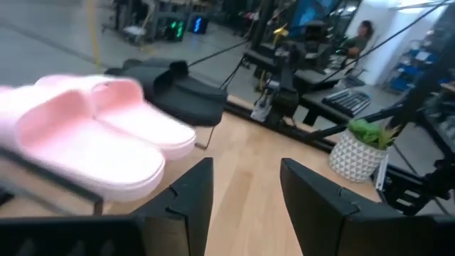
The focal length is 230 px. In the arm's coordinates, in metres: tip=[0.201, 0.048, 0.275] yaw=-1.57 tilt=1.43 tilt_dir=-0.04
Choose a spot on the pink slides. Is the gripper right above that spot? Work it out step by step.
Pink slides: pixel (86, 135)
Going straight down, the gripper lands: below the image
Gap right in the image ≈ -0.149 m
Gap up in the image ≈ 0.137 m
Image right, in the arm's axes = (cos(yaw), sin(yaw)) = (cos(-1.57), sin(-1.57)) = (0.001, -1.000)
Image up, in the arm's axes = (-sin(yaw), cos(yaw)) = (1.000, 0.001)
Move = gap right × image right + gap up × image up = -0.149 × (0.001, -1.000) + 0.137 × (1.000, 0.001) = (0.137, 0.149) m
Target = tip + move = (0.201, 0.048) + (0.137, 0.149) = (0.338, 0.197) m
Length of the move = √(0.137² + 0.149²) = 0.202 m
Lined up (within 0.02 m)? 0.202 ≥ 0.02, so no
